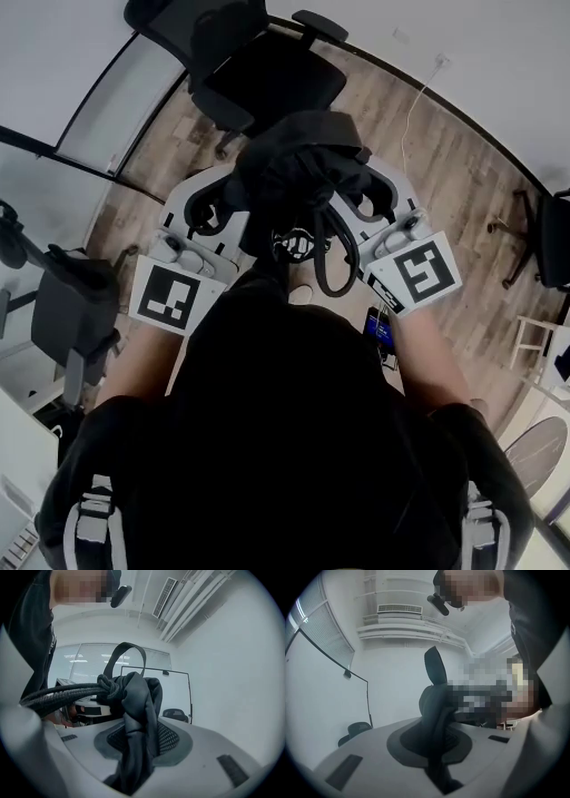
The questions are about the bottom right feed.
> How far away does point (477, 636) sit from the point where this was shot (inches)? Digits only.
58
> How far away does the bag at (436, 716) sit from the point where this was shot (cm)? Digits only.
8
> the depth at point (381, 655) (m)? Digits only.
1.35
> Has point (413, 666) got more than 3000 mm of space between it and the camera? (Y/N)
N
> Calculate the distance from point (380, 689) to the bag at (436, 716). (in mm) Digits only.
1454
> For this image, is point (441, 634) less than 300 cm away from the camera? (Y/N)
Y
